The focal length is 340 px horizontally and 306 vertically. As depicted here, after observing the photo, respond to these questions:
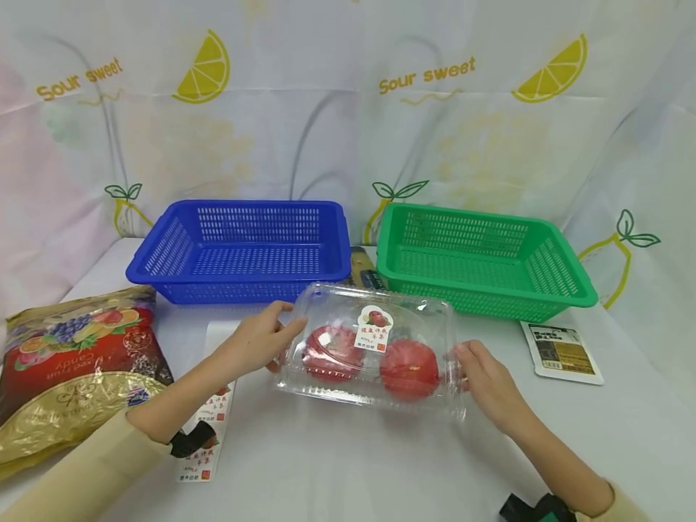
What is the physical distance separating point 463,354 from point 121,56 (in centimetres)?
68.4

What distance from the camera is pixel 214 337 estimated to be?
48.2cm

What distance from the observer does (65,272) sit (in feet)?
1.93

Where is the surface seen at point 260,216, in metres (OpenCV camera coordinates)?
(-0.178, -0.101, 0.697)

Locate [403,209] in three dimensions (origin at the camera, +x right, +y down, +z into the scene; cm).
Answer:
(11.5, -11.9, 70.4)

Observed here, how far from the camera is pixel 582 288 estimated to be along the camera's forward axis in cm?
52.8

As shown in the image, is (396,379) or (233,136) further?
(233,136)

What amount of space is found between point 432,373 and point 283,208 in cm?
45.6

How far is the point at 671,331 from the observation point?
488 mm

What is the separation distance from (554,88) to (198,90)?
0.59 m

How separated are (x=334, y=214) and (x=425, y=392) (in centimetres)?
41.2

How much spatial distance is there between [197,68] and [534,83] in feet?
1.79

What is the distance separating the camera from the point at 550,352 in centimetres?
52.3

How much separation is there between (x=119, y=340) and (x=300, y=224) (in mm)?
385

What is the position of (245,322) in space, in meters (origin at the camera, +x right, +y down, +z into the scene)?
(-0.119, 0.080, 0.395)

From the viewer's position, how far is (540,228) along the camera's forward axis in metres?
0.67

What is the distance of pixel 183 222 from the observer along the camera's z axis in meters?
0.68

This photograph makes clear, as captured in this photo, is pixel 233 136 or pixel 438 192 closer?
pixel 233 136

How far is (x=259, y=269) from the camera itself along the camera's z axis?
26.01 inches

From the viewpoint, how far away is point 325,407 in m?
0.45
